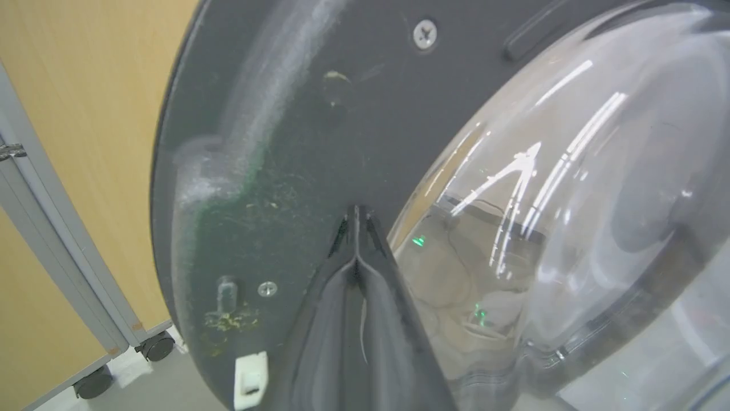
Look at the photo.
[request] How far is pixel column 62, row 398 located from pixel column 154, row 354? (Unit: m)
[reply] approximately 0.192 m
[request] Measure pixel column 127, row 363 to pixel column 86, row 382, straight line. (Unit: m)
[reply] approximately 0.079 m
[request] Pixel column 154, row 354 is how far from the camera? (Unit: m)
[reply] approximately 0.628 m
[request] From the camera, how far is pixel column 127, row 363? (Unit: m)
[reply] approximately 0.624 m
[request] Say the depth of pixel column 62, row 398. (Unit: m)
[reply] approximately 0.543 m
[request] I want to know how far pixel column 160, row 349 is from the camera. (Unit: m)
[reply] approximately 0.637 m
